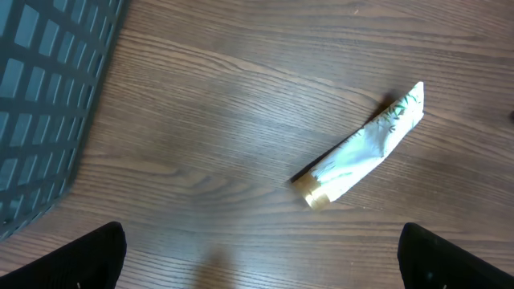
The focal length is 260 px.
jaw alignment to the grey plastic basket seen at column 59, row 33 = 15.4 centimeters to the left, then 6.2 centimeters up
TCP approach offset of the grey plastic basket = 14.9 centimeters
